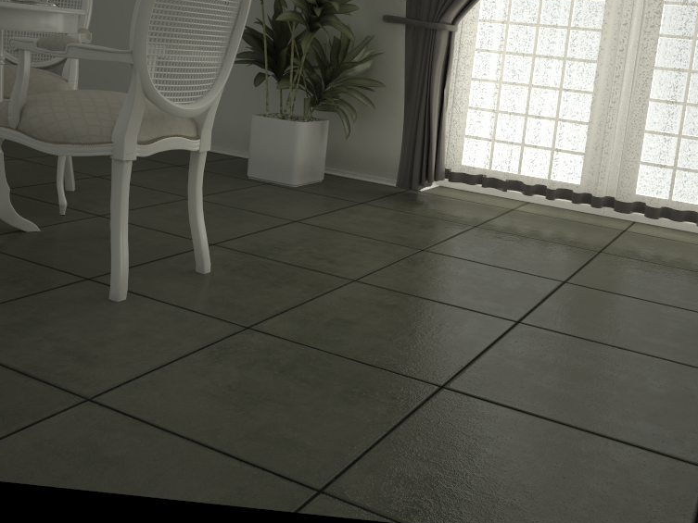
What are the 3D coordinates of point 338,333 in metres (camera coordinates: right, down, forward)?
(-0.03, 0.20, 2.35)

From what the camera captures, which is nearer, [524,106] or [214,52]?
[214,52]

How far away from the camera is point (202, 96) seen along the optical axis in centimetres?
253

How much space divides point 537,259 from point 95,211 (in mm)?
1852

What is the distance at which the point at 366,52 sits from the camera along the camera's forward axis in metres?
4.56

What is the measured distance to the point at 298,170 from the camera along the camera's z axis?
4.38 meters

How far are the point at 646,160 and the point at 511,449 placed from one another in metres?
2.67

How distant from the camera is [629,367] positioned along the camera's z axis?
7.58ft

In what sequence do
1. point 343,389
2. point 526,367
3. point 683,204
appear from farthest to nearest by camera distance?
point 683,204 → point 526,367 → point 343,389

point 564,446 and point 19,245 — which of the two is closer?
point 564,446

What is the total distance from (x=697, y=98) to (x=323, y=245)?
1973 millimetres

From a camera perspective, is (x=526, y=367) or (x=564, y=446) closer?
(x=564, y=446)

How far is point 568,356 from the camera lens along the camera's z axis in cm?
235

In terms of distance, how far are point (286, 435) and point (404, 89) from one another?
9.88ft

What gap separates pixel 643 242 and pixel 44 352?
2.86 meters

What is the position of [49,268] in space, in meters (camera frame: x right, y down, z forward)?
(-0.96, 0.02, 2.66)

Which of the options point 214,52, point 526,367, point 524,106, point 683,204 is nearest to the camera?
point 526,367

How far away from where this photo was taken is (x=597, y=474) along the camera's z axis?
68.0 inches

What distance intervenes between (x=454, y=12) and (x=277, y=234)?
1593mm

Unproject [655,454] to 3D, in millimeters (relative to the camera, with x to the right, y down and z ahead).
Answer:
(667, 415, 1835)

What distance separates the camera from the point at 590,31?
402 centimetres

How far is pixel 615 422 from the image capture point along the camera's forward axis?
1.97 m

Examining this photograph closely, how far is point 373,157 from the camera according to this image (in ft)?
15.7
